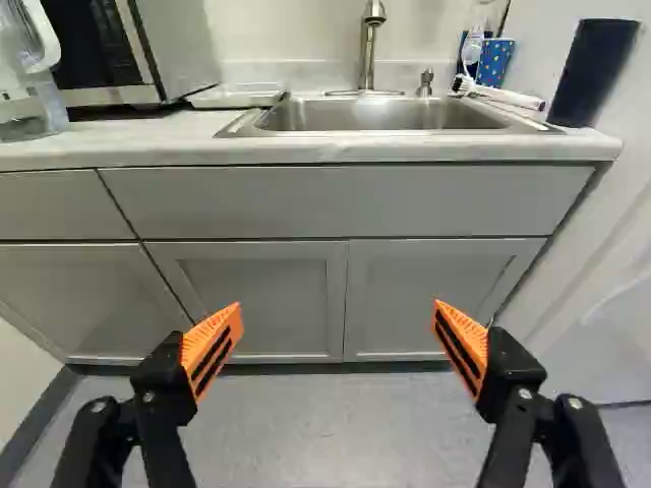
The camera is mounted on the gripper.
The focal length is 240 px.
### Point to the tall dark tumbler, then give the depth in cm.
(x=595, y=71), 40 centimeters

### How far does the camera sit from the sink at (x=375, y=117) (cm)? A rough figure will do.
79

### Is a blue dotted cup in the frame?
yes

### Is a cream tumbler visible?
no

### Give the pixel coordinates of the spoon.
can't see any spoon

